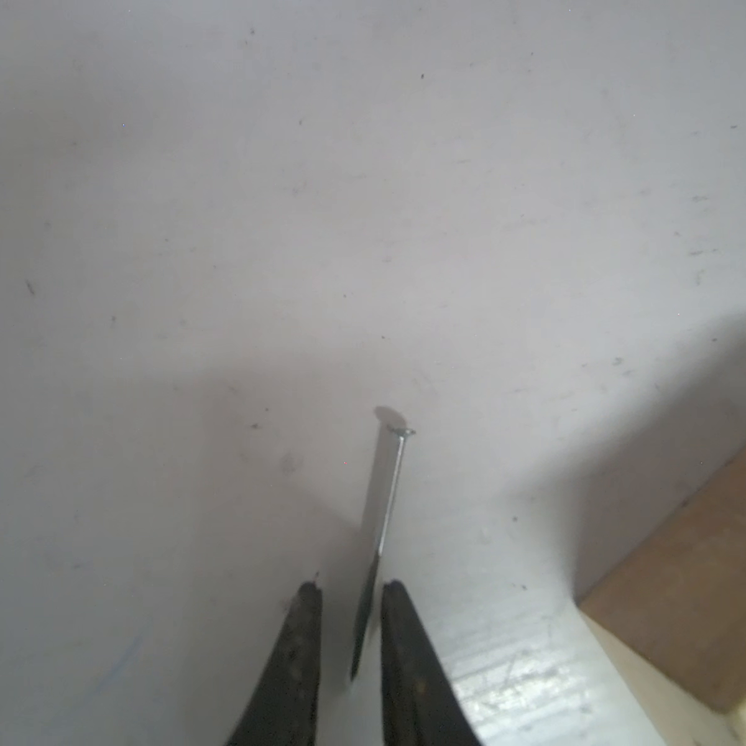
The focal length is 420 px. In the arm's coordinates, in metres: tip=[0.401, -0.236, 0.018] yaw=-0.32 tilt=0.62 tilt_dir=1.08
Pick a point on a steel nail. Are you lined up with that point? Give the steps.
Steel nail: at (391, 500)
Going straight down, the gripper lands at: (346, 592)
Error right in the image ~ 0.011 m
Error up in the image ~ 0.021 m
Image right, in the arm's axes = (cos(yaw), sin(yaw)) = (cos(-0.32), sin(-0.32)) = (0.949, -0.315)
Image up, in the arm's axes = (-sin(yaw), cos(yaw)) = (0.315, 0.949)
Move = error right * image right + error up * image up = 0.011 * (0.949, -0.315) + 0.021 * (0.315, 0.949) = (0.017, 0.016) m
Target = tip + move = (0.401, -0.236) + (0.017, 0.016) = (0.418, -0.220) m
Distance to move = sqrt(0.017**2 + 0.016**2) = 0.023 m
Lined up (within 0.02 m)? 0.023 >= 0.02, so no
